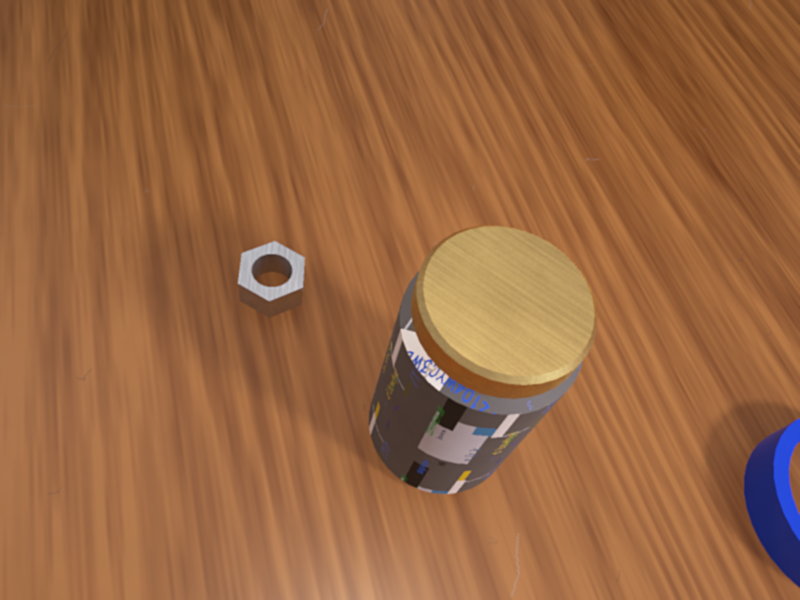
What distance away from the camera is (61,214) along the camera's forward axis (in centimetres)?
35.3

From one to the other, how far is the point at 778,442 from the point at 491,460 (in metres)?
0.157

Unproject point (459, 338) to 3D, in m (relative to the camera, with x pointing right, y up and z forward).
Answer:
(0.019, -0.012, 0.209)

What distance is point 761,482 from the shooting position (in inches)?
12.53

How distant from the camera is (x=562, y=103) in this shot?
46.6 cm

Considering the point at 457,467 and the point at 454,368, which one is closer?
the point at 454,368

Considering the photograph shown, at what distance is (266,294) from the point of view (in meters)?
0.327

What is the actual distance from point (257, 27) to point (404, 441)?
328 millimetres

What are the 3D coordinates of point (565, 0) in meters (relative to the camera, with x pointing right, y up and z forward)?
(0.135, 0.244, 0.535)

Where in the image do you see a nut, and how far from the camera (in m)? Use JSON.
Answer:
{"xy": [271, 263], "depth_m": 0.348}

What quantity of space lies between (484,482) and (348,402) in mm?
75

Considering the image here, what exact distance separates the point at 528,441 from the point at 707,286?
0.162 m

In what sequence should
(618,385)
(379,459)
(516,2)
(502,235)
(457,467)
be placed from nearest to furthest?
1. (502,235)
2. (457,467)
3. (379,459)
4. (618,385)
5. (516,2)

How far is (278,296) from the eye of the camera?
328mm

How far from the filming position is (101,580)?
0.265m

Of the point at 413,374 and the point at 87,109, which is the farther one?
the point at 87,109

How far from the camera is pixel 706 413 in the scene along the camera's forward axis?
35.1 cm

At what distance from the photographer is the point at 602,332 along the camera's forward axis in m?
0.368
